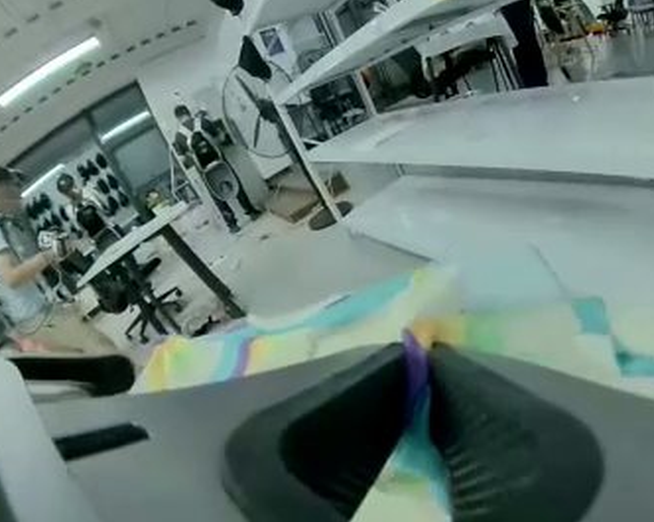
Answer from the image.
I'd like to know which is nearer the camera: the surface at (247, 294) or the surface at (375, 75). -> The surface at (247, 294).
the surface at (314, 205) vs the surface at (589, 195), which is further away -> The surface at (314, 205).
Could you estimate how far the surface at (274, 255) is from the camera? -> 8.4 ft.
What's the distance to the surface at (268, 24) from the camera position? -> 4.5 ft.
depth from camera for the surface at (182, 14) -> 10.6 ft.
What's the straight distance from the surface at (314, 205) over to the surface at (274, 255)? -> 2.3 ft.
